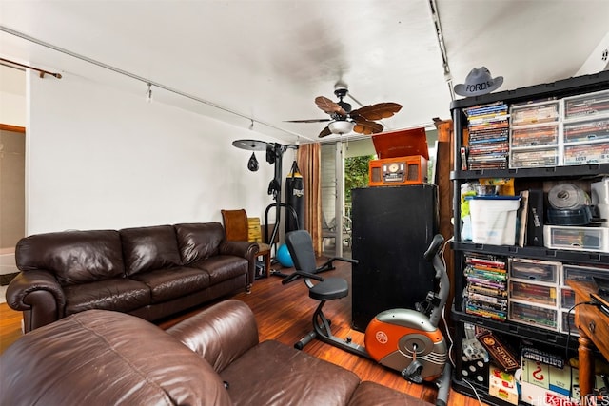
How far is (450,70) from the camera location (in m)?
2.54

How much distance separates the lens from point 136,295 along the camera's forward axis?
7.59 ft

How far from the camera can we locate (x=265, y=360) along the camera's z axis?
119cm

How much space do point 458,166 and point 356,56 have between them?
4.70 feet

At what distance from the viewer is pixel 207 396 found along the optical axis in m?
0.52

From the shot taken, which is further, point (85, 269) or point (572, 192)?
point (85, 269)

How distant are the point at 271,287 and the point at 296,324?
1.16 meters

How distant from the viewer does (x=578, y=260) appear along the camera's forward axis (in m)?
1.25

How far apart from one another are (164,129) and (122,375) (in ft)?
12.3

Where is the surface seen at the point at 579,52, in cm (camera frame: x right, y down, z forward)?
(250, -137, 222)

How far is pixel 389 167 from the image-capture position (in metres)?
2.24

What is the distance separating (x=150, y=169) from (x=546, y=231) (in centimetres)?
411

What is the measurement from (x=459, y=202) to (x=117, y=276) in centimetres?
335

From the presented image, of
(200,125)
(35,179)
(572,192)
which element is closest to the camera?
(572,192)

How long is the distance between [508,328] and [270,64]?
2.83 meters

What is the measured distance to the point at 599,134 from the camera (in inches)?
49.9

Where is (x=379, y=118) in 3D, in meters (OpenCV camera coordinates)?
(0.81, -0.91, 2.63)

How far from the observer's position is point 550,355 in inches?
57.6

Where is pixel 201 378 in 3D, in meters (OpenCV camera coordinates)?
(-0.24, 0.40, 0.55)

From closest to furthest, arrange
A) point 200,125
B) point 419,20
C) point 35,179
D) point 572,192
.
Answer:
1. point 572,192
2. point 419,20
3. point 35,179
4. point 200,125

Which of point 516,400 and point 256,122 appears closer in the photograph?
point 516,400

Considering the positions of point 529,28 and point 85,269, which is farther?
point 85,269

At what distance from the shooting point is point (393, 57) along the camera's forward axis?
2.30m
